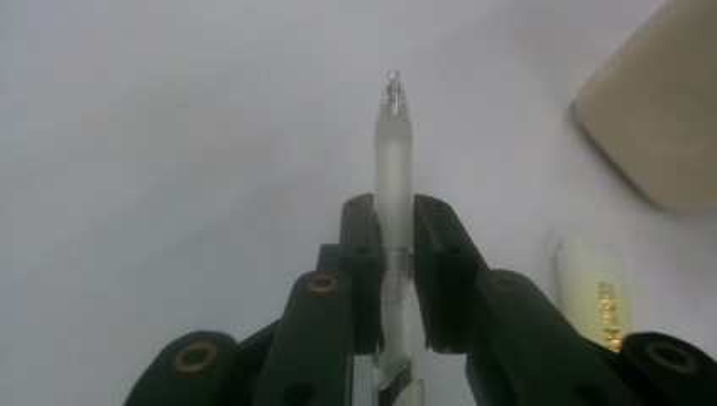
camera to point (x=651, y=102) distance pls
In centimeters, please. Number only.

15.3

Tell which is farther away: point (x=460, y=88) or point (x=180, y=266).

point (x=460, y=88)

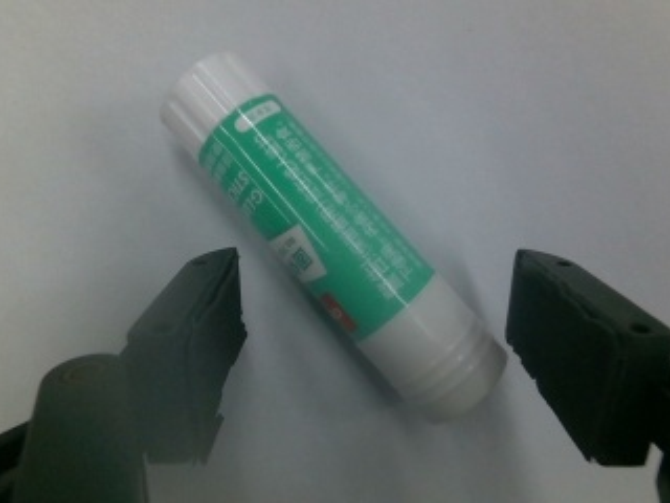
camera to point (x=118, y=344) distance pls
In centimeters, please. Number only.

11.7

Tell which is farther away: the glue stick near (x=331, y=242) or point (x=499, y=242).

point (x=499, y=242)

